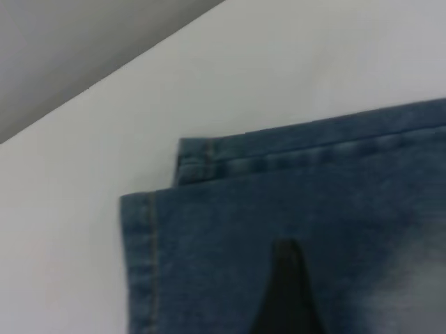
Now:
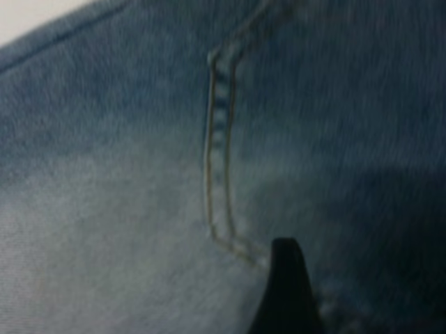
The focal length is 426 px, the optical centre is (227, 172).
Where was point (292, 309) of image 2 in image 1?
on the gripper
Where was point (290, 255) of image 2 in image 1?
on the gripper
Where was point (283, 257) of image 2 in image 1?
on the gripper
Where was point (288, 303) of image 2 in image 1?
on the gripper
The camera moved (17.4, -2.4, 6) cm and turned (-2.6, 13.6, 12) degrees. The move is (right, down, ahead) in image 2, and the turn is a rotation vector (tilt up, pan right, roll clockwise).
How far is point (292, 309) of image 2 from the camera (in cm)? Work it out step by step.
Same point in image 1: it moves with the camera, so can't triangulate
Depth: about 8.9 cm
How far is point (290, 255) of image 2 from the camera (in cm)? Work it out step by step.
Same point in image 1: it moves with the camera, so can't triangulate
Depth: about 11.3 cm
